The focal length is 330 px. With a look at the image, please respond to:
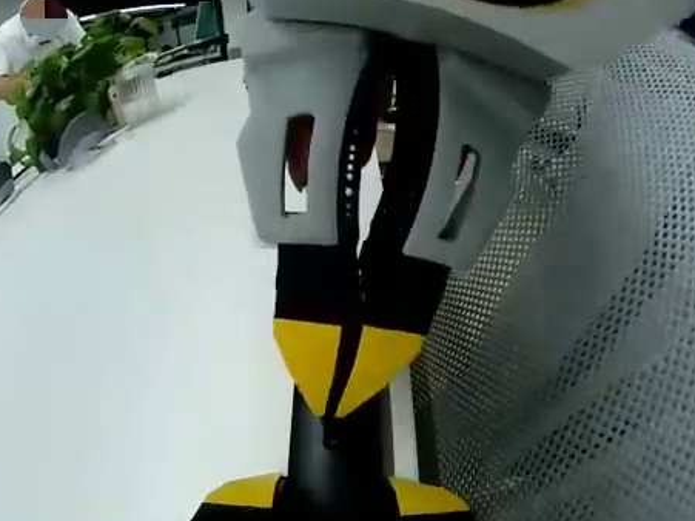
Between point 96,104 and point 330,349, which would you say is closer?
point 330,349

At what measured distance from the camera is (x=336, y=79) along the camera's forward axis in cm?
7.3

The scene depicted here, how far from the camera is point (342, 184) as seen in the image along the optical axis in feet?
0.287

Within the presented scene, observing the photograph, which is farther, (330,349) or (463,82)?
(330,349)

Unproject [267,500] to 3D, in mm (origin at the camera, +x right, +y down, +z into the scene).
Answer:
(-23, 67, 72)

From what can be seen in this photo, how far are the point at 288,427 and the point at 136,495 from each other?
8.5 cm

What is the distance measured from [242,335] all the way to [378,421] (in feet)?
0.281

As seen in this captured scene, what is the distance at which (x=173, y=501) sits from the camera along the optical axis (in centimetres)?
9.8

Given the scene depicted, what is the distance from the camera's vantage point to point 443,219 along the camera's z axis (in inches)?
3.52

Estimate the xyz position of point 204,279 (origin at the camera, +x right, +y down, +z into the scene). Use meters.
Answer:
(-0.093, 0.010, 0.197)

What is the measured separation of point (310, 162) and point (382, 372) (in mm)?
73

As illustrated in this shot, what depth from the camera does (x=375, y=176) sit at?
0.295 metres

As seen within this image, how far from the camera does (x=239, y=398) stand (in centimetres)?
13.9

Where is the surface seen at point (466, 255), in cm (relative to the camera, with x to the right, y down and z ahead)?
(3.6, -0.2, 9.5)

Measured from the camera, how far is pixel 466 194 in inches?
3.54

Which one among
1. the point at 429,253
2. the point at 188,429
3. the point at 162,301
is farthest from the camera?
the point at 162,301

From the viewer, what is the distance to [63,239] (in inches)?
9.61

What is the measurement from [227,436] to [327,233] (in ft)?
0.343

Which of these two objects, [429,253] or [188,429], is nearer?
[429,253]

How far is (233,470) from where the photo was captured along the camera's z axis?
11.3 centimetres

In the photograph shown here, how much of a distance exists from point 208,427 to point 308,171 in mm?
122

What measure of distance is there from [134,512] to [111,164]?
1.512 feet

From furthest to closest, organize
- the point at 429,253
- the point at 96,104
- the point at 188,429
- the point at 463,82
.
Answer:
the point at 96,104
the point at 188,429
the point at 429,253
the point at 463,82
